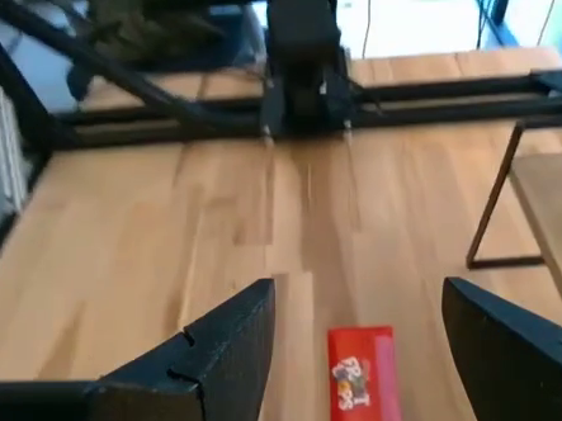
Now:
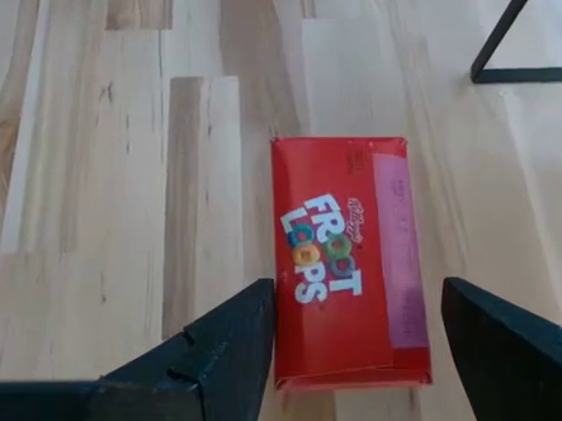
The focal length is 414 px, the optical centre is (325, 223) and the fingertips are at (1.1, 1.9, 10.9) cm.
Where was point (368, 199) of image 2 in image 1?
[372, 360]
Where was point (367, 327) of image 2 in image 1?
out of view
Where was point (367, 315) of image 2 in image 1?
[372, 415]
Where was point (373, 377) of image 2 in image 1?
out of view
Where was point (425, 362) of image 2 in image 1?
out of view
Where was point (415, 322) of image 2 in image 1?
[394, 418]
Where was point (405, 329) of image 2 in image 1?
out of view
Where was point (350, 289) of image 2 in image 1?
[364, 403]
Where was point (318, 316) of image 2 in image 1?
[349, 415]
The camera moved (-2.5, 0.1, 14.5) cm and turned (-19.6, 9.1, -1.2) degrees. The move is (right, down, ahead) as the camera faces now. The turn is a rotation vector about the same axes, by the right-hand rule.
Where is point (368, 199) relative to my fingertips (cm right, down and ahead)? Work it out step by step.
Same point in image 1: (372, 360)
Lens distortion: small
Without the rotation = (372, 360) rotated by (19.6, -9.1, 1.2) degrees = (303, 213)
Parallax in x = 303 − 368 = -65 px
Pixels from centre = 303 − 325 = -22 px
Depth = (focal length × move right − pixels from centre × move ahead) ÷ parallax = (414 × (-2.5) − (-22) × 14.5) ÷ (-65) = (-1035 − (-319)) ÷ (-65) = -716 ÷ (-65) = 11.0 cm
Right of the camera = (x − centre x) × depth ÷ focal length = (368 − 325) × 11.0 ÷ 414 = 1.1 cm
Down from the camera = (y − centre y) × depth ÷ focal length = (199 − 223) × 11.0 ÷ 414 = -0.6 cm
Offset = (right, down, depth) − fingertips = (1.1, -0.6, 11.0) − (1.1, 1.9, 10.9) = (0.0, -2.5, 0.1) cm
Between the fingers? no
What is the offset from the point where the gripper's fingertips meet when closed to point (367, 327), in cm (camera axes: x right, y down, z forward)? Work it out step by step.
Same point in image 1: out of view, so can't triangulate
Depth ≈ 10.2 cm
Right of the camera = (x − centre x) × depth ÷ focal length = (367 − 325) × 10.2 ÷ 414 = 1.0 cm
Down from the camera = (y − centre y) × depth ÷ focal length = (327 − 223) × 10.2 ÷ 414 = 2.6 cm
Offset = (right, down, depth) − fingertips = (1.0, 2.6, 10.2) − (1.1, 1.9, 10.9) = (-0.1, 0.7, -0.7) cm
Between the fingers? yes
